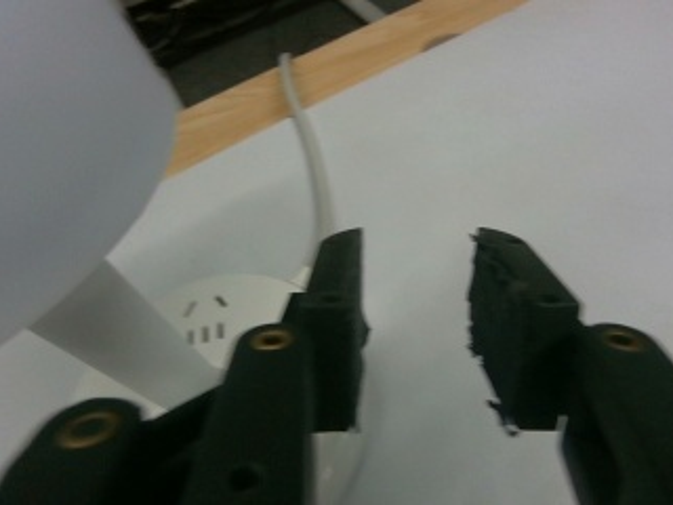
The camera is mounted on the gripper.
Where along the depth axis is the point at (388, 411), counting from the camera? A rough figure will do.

19 centimetres

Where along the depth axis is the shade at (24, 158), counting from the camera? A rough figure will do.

6 centimetres

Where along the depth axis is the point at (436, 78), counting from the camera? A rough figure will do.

31 centimetres

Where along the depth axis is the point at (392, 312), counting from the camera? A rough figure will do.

22 centimetres

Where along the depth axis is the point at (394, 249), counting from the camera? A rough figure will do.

24 centimetres

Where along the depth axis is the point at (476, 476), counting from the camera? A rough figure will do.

17 centimetres

